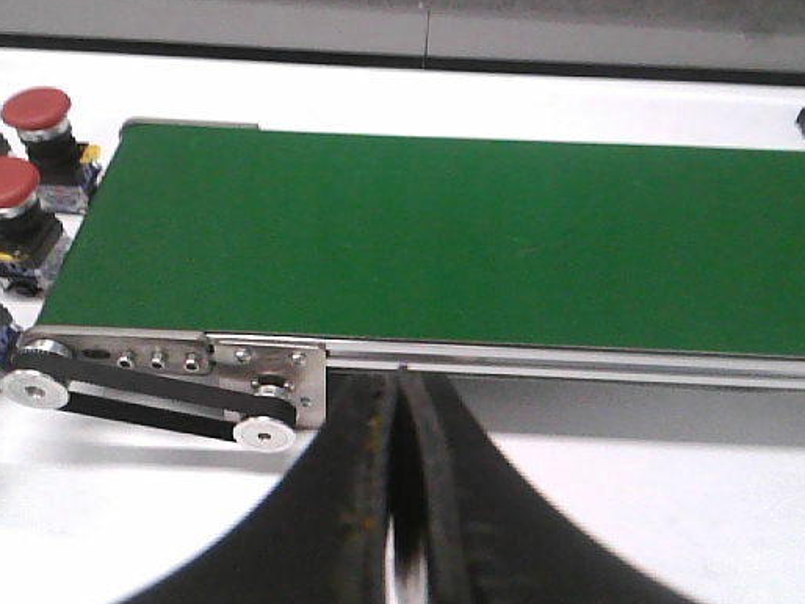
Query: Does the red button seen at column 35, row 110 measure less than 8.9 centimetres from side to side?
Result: Yes.
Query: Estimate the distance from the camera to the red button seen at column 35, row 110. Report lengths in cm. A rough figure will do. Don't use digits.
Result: Forty-three centimetres.
